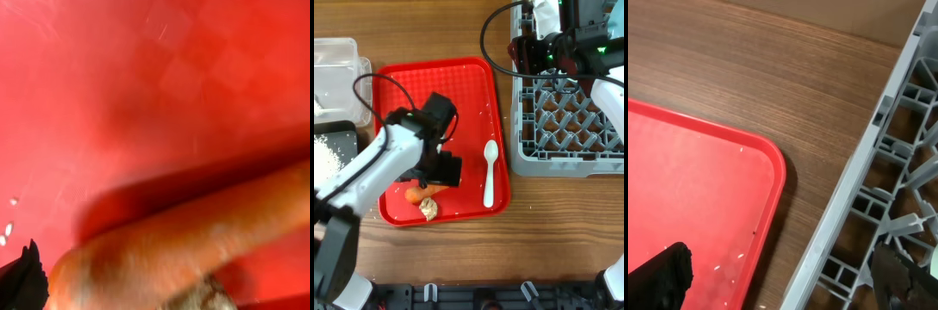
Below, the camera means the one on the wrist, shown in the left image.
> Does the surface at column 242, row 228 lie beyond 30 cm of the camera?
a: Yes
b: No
b
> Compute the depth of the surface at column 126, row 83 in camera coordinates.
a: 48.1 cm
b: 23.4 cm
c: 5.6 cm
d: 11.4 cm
d
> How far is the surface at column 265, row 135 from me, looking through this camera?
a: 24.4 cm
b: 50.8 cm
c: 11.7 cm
c
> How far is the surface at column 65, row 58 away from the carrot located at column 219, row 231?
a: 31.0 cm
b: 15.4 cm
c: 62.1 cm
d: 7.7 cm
d
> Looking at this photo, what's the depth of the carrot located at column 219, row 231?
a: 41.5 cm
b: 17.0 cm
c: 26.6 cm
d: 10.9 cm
d
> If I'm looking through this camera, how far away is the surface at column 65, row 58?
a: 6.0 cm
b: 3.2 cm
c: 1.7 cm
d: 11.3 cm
d
